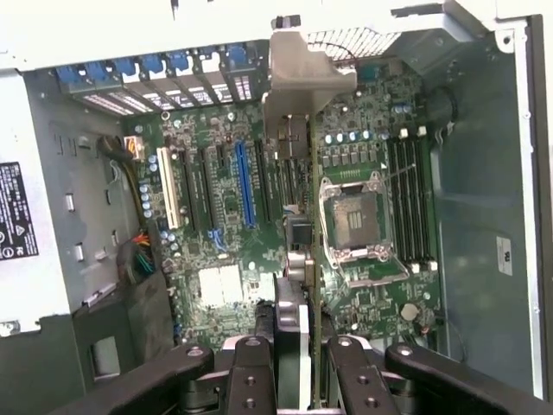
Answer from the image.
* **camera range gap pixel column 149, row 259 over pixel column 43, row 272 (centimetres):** 12.1
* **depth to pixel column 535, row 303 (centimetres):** 24.0
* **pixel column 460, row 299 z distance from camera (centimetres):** 34.9
